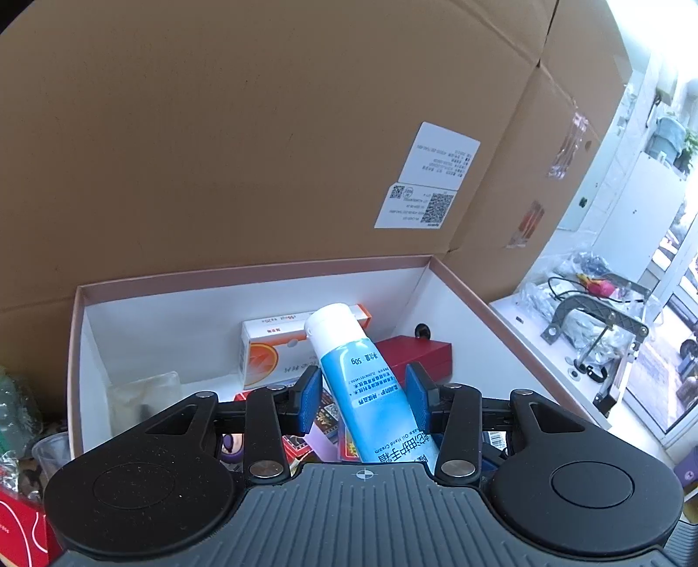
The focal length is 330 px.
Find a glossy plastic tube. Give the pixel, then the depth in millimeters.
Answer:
[371, 392], 139 millimeters

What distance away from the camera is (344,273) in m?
0.265

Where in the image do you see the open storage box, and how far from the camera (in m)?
(459,287), 0.296 m

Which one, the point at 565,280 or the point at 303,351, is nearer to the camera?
the point at 303,351

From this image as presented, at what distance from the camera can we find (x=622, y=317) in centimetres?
38.9

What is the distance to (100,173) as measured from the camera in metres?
0.114

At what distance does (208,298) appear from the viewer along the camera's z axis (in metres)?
0.204

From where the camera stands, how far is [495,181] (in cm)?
29.7

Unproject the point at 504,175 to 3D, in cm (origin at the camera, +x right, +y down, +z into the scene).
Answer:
(14.7, -12.5, 29.7)

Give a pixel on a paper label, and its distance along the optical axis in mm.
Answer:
[425,183], 247 mm

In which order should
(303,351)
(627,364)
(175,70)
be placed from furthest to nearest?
(627,364)
(303,351)
(175,70)

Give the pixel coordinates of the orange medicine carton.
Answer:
[266,353]

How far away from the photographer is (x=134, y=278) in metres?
0.162

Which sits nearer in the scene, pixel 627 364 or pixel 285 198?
pixel 285 198

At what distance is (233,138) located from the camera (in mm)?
147

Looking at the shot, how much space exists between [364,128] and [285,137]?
2.02 inches

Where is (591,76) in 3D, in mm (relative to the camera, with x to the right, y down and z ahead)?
(288, -276, 260)

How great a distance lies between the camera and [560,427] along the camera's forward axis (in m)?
0.074

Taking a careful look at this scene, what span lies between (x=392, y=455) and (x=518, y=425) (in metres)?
0.067

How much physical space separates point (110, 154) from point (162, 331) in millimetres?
126

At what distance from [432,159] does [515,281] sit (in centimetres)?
39.5
